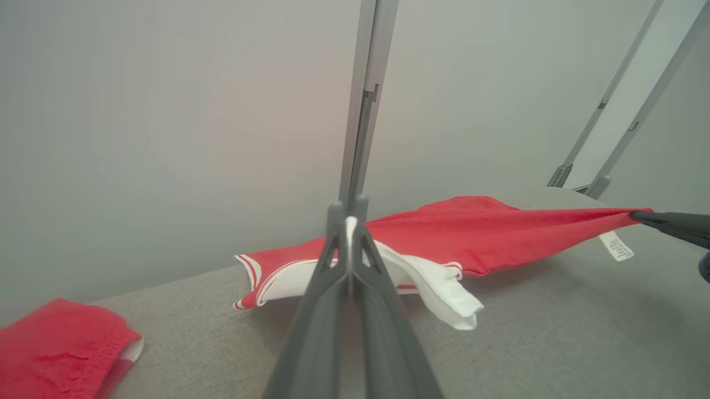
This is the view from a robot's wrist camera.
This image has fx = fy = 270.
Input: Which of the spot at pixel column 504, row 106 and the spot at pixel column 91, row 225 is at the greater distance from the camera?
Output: The spot at pixel column 504, row 106 is the farther one.
